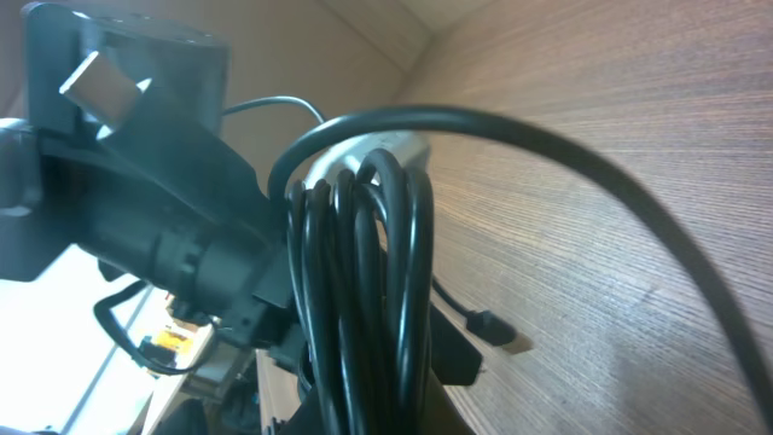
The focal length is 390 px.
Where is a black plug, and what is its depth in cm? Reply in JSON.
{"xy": [487, 325], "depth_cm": 30.2}
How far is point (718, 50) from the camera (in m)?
0.279
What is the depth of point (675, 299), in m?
0.221
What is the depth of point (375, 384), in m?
0.074
